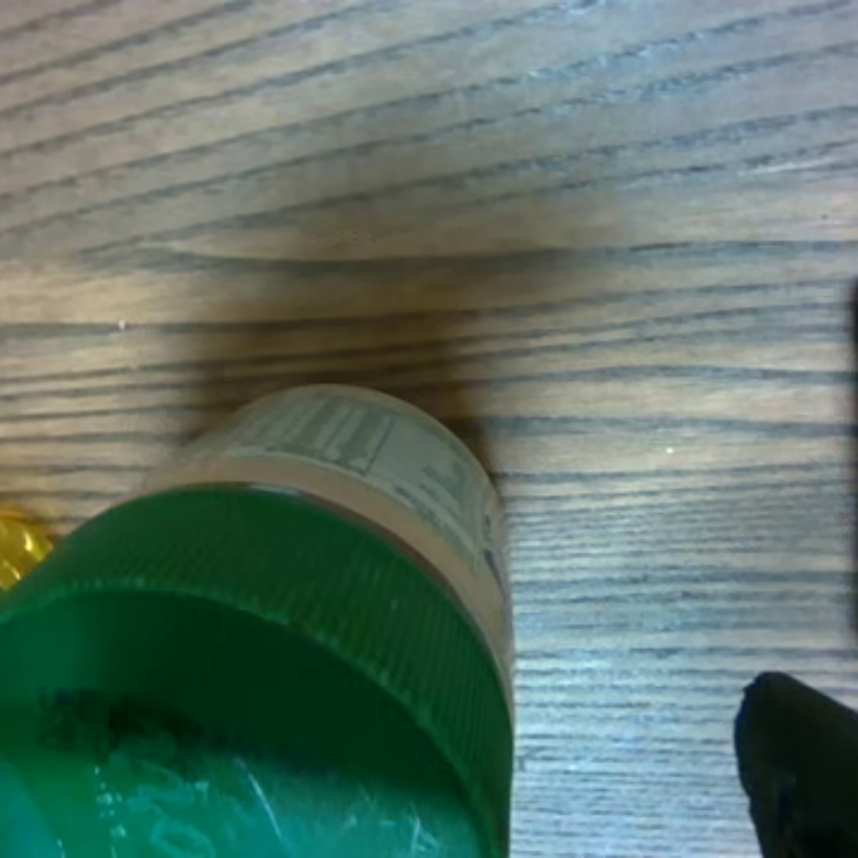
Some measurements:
Q1. Which half of a mirrored copy of this photo contains the green-lidded jar, right or left?
A1. right

Q2. Would panning the wrist camera slightly right bring the green-lidded jar nearer the image centre?
A2. no

